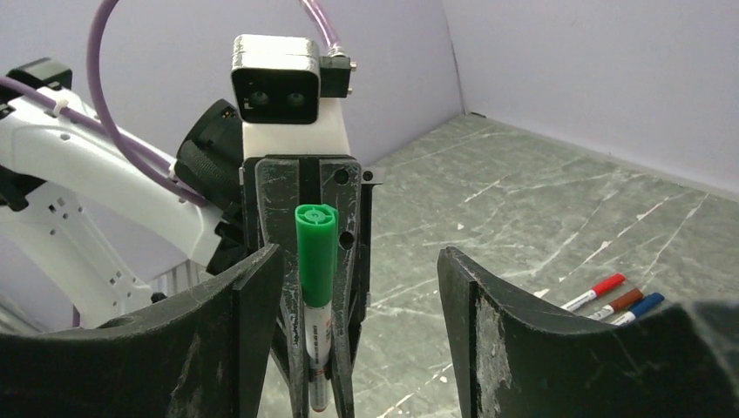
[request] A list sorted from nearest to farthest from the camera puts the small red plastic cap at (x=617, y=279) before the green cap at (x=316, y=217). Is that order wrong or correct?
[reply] wrong
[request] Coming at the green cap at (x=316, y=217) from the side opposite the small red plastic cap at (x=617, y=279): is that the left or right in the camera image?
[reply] left
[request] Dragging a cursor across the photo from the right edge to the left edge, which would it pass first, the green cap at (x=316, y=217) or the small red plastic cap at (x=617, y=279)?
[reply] the small red plastic cap
